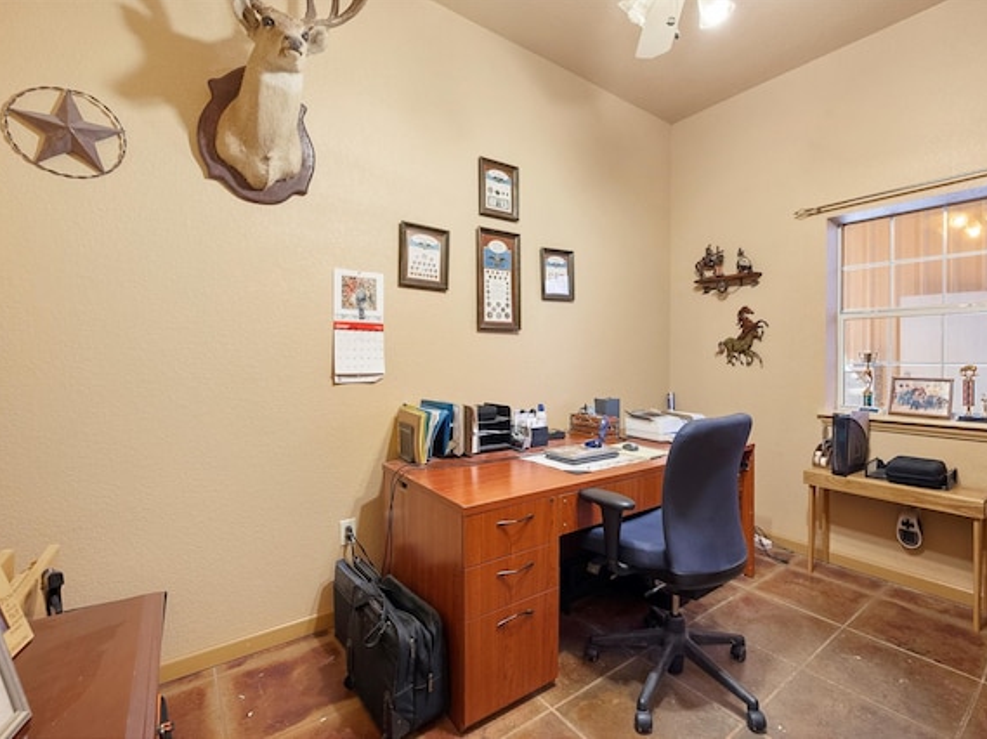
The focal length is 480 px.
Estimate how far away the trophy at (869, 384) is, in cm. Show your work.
Endpoints: (868, 351), (868, 410)
Real size: about 34.1 cm
Size in pixels = 410 - 351 = 59 px
Distance from the camera = focal length * real size / size in pixels = 480 * 34.1 / 59 = 277.4 cm
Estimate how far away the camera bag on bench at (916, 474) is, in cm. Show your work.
Endpoints: (883, 468), (957, 477)
Real size: about 36.0 cm
Size in pixels = sqrt((957 - 883)^2 + (477 - 468)^2) = 75 px
Distance from the camera = focal length * real size / size in pixels = 480 * 36.0 / 75 = 230.4 cm
